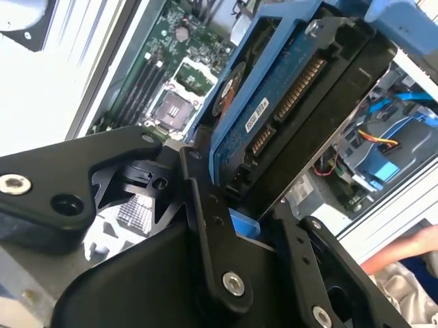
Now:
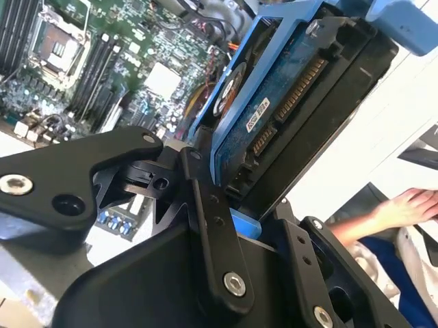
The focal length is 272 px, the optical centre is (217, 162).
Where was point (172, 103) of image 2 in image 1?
hidden
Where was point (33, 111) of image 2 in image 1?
hidden
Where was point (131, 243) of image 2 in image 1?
hidden
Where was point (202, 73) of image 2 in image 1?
hidden
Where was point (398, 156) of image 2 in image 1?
out of view
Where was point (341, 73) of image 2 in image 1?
moved
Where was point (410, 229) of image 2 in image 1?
out of view
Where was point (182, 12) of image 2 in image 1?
hidden
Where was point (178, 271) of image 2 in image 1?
on the gripper
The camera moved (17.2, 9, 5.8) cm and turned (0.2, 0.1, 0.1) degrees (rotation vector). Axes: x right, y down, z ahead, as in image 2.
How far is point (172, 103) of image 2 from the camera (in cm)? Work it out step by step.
In image 1: hidden, so can't triangulate
Estimated depth ~ 46.7 cm
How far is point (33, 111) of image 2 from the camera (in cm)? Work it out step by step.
In image 1: hidden, so can't triangulate
Estimated depth ~ 47.0 cm
